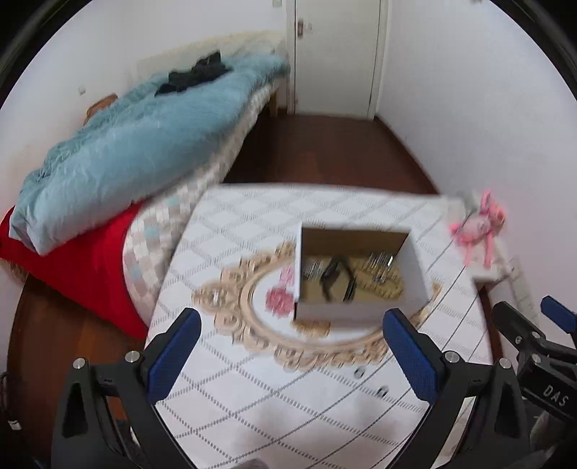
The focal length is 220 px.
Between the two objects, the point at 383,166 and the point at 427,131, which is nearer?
the point at 427,131

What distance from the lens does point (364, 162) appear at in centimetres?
139.7

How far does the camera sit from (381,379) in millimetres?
235

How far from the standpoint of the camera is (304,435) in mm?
192

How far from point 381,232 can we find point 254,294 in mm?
209

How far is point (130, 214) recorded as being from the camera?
13.75 inches

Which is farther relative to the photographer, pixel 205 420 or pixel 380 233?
pixel 380 233

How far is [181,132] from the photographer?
1.382ft

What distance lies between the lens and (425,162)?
1.199 metres

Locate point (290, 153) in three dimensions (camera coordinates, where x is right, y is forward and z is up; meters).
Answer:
(0.002, 1.447, 0.634)

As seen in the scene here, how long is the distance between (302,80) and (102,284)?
2.227 metres

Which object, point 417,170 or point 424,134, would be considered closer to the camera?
point 424,134

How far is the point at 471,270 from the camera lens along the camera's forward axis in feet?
2.002

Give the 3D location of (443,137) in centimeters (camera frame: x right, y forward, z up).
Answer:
(88.6, 94.0, 62.3)

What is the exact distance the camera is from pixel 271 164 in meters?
1.348

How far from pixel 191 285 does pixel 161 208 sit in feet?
0.627

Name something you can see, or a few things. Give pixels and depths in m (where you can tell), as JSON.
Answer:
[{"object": "white table", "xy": [252, 404], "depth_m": 0.218}, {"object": "black watch band", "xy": [334, 274]}, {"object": "blue blanket", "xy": [137, 144], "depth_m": 0.345}, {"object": "open cardboard box", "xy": [361, 313], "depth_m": 0.259}]

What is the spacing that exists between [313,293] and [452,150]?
1.176 meters
